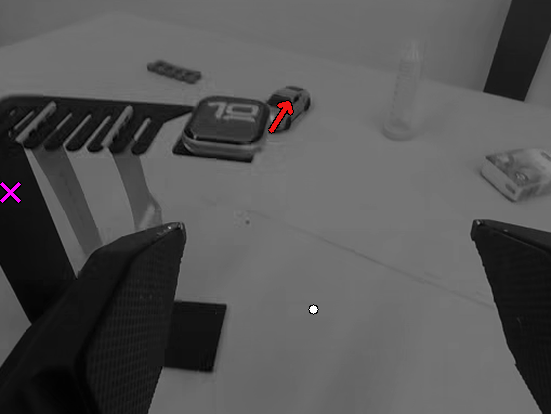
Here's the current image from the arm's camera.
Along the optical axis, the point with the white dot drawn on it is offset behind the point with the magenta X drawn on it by 4.4 inches.
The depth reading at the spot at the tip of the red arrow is 21.8 inches.
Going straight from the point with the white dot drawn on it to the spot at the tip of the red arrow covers 11.9 inches.
